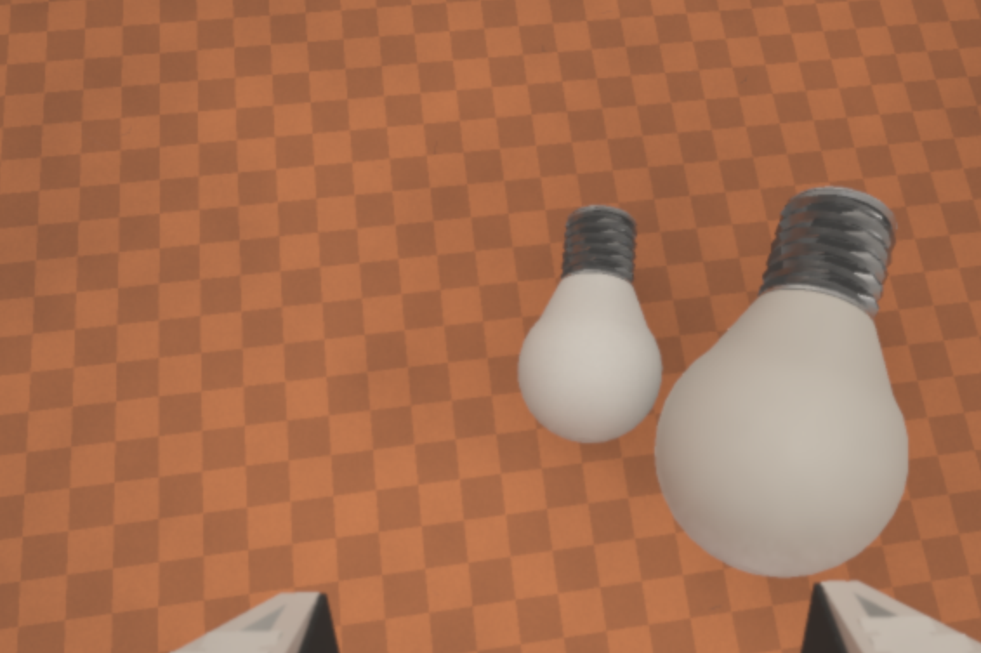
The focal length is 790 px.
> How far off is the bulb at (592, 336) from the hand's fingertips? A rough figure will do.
3 inches
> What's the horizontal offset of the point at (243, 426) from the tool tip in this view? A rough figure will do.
left by 3 inches
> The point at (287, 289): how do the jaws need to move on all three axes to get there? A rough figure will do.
left by 3 inches, up by 0 inches, forward by 4 inches
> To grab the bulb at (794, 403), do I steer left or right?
right
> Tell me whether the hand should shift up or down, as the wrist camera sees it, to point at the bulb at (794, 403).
up
